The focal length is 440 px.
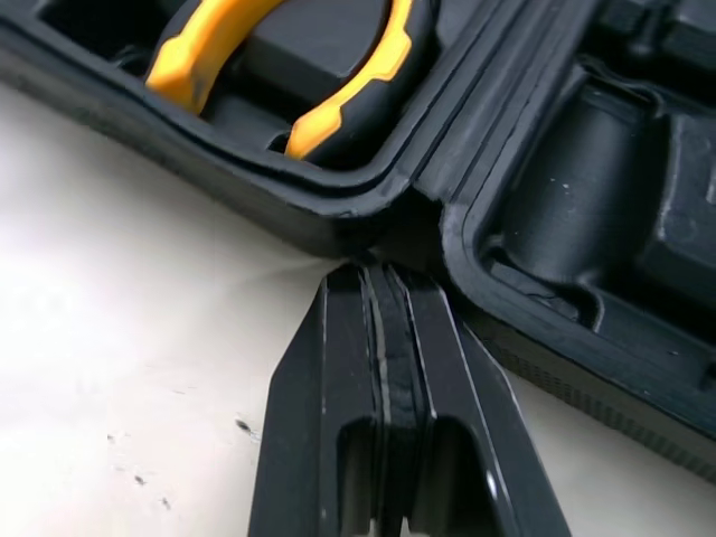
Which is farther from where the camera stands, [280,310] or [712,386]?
[280,310]

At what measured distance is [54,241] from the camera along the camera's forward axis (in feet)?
0.334

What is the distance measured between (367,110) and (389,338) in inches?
1.98

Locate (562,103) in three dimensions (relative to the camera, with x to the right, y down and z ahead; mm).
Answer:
(50, -40, 106)

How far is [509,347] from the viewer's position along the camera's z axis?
0.078m

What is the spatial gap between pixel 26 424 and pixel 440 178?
0.095 m

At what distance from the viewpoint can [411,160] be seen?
83 millimetres

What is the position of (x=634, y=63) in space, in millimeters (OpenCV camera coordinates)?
(76, -55, 118)

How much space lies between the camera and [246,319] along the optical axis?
3.83 inches

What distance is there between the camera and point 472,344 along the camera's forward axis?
0.067m

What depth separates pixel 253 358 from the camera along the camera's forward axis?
94 millimetres

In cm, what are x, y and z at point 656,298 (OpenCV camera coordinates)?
(5.8, 0.6, 8.4)

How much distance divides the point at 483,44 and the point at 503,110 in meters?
0.019

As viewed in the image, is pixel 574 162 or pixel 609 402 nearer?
pixel 609 402

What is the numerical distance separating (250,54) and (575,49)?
0.077 metres

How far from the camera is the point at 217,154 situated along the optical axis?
0.268 feet

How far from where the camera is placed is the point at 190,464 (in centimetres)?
8.5

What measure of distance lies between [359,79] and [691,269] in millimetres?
75

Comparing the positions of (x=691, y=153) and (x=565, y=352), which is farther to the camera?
(x=691, y=153)

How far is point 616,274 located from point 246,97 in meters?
0.090

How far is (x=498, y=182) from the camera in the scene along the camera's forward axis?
8.3 centimetres
